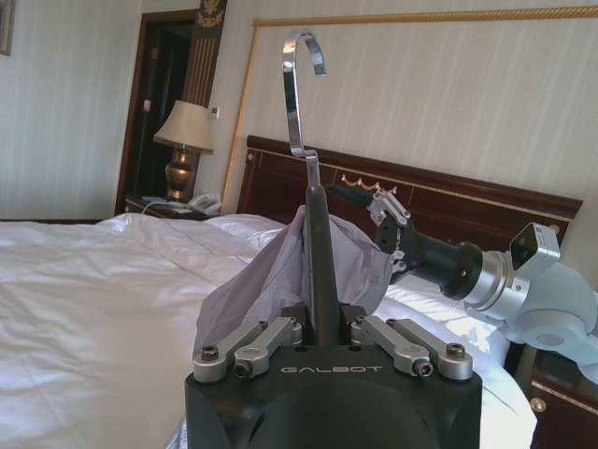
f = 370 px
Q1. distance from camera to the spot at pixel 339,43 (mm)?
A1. 2252 millimeters

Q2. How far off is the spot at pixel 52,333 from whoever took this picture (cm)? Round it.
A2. 81 centimeters

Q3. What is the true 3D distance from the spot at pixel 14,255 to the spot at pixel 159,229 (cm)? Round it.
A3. 58 centimeters

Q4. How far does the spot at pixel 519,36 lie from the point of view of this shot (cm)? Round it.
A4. 170 centimeters

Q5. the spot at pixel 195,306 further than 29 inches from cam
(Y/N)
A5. Y

